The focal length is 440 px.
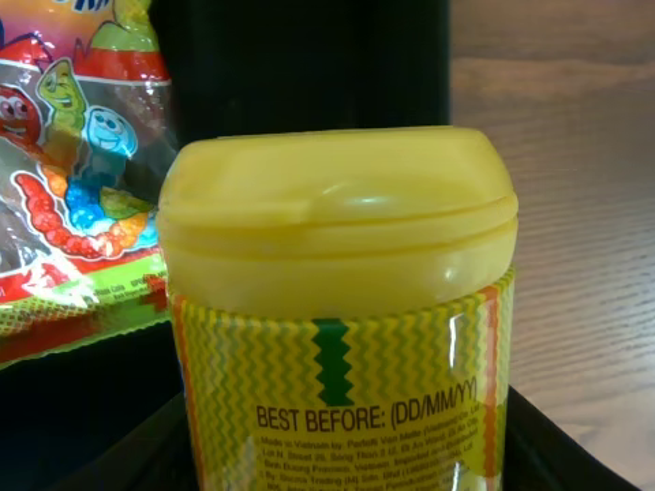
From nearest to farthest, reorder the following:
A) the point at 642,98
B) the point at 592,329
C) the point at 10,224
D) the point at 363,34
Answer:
the point at 10,224 → the point at 363,34 → the point at 642,98 → the point at 592,329

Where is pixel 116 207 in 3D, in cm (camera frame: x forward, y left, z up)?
(14.3, 6.7, 1.2)

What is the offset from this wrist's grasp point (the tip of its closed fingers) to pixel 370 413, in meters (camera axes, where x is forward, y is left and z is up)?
(-0.038, -0.002, 0.012)

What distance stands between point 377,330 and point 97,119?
0.410 feet

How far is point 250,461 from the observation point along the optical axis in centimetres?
6.2

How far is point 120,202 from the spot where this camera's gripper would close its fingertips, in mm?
97

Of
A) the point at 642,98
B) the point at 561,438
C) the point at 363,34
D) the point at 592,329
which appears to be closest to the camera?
the point at 561,438

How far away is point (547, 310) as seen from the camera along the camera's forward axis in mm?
215

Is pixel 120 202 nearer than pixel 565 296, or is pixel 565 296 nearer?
pixel 120 202

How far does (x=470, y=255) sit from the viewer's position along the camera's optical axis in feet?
0.200

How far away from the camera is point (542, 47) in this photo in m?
0.183

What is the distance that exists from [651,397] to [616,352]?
0.045 m

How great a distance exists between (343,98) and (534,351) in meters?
0.155

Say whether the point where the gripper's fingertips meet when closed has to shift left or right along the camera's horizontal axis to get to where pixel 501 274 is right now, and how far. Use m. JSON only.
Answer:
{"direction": "right", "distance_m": 0.023}

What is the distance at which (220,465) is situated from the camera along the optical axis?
66 mm

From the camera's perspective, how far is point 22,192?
5.33 inches

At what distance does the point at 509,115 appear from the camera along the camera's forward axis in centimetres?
18.7

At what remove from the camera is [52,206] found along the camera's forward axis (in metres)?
0.137

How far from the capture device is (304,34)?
162 mm

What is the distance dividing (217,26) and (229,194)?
12.0cm

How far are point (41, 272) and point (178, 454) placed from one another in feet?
0.300

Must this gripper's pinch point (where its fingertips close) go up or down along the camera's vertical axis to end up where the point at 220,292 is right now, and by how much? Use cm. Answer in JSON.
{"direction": "up", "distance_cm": 2.7}

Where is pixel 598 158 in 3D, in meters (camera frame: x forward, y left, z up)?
(0.201, -0.127, 0.041)

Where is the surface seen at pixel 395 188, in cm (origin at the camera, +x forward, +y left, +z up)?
(5.8, -0.9, 0.7)

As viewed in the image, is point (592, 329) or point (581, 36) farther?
point (592, 329)

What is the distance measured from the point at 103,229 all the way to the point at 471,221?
120mm

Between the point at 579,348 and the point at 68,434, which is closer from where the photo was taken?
the point at 68,434
